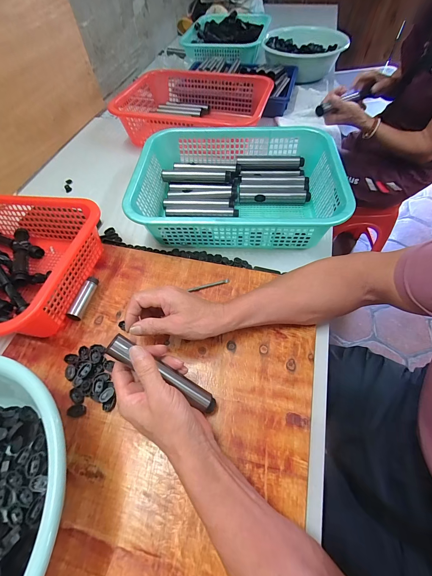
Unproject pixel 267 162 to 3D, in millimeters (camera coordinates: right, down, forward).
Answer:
(117, -286, 591)

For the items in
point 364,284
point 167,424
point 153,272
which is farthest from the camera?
point 153,272

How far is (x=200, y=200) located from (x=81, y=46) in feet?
2.042

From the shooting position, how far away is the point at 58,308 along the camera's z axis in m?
0.400

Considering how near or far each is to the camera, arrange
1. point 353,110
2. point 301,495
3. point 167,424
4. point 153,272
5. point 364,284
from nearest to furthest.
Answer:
point 167,424, point 301,495, point 364,284, point 153,272, point 353,110

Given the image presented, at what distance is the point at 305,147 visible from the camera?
57.0 cm

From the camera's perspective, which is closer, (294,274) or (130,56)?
(294,274)

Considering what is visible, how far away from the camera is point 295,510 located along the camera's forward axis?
0.287 m

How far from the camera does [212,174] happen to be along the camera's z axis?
22.67 inches

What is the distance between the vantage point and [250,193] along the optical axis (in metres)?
0.568

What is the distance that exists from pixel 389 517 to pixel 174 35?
1.737 m

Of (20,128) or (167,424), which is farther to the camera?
(20,128)

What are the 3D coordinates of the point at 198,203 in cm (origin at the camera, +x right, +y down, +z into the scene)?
(-3.8, -17.8, 55.5)

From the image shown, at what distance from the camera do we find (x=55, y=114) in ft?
2.298

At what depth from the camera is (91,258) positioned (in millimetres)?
459

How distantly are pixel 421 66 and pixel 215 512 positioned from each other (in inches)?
39.77

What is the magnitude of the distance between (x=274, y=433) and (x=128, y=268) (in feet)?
1.167

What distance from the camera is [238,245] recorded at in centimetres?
50.0

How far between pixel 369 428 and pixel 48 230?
2.232 ft

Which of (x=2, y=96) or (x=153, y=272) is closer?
(x=153, y=272)

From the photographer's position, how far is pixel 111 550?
27.7 centimetres

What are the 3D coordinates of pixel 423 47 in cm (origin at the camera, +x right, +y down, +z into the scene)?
(53.0, -61.5, 66.0)

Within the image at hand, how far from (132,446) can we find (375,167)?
90.6cm
